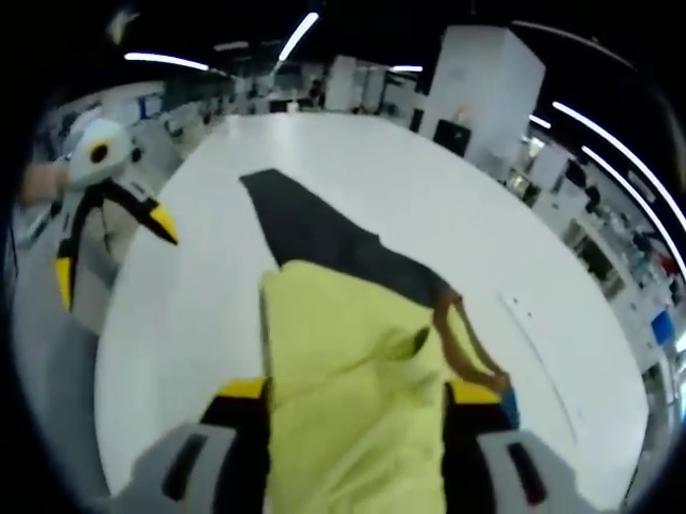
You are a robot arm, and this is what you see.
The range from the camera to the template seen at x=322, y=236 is 31cm.
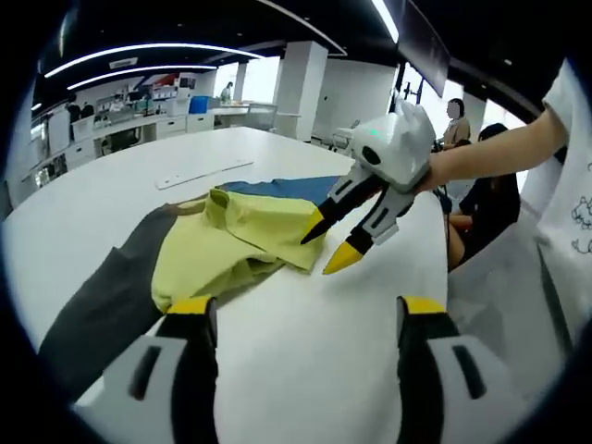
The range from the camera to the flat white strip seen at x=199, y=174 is 45cm.
